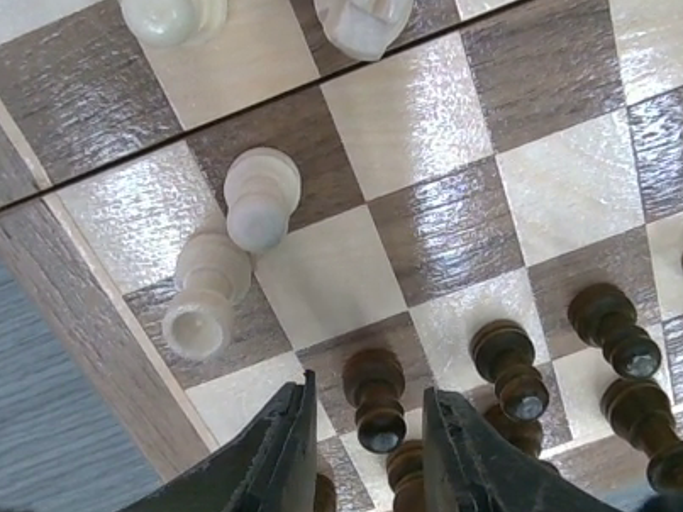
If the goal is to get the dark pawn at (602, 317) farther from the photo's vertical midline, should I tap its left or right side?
left

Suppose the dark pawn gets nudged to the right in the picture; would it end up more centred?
no

